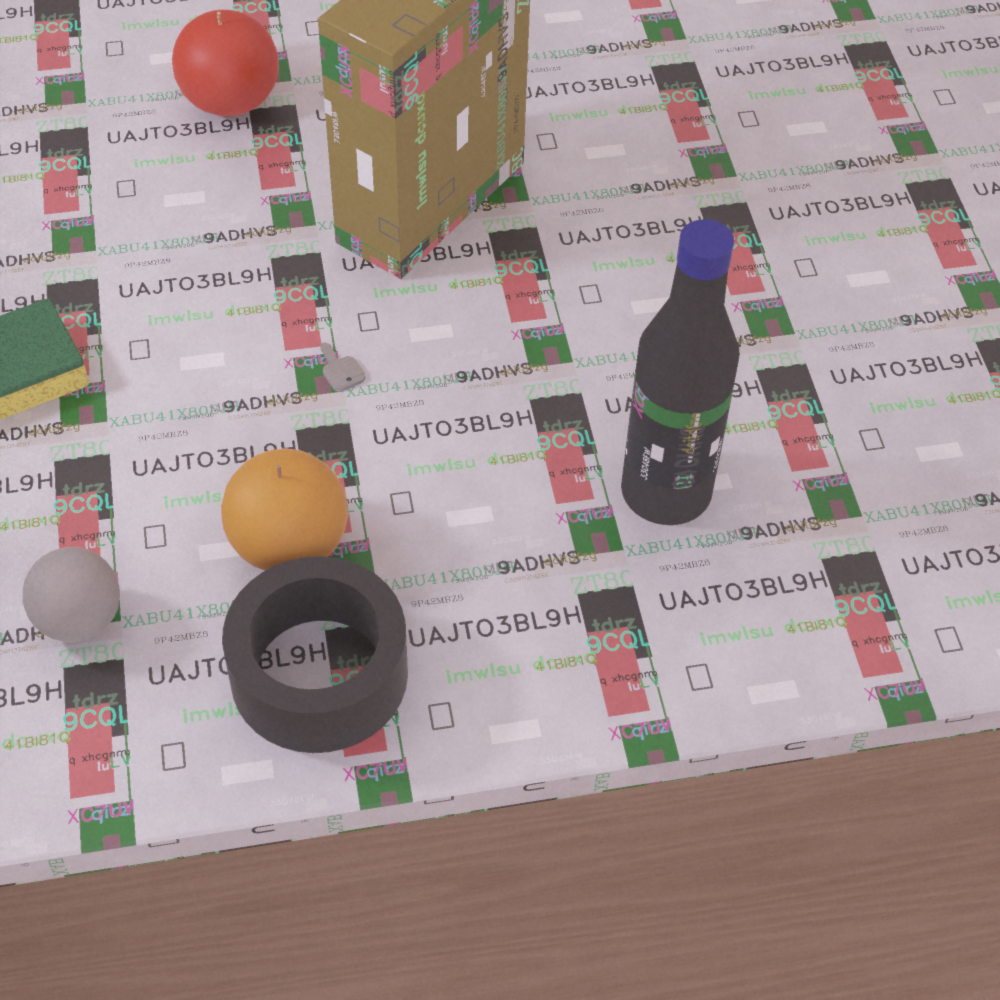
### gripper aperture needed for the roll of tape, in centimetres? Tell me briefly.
The roll of tape: about 10.5 centimetres.

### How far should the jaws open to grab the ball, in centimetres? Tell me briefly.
Around 5.6 centimetres, I'd say.

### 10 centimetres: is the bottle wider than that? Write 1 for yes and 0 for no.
0

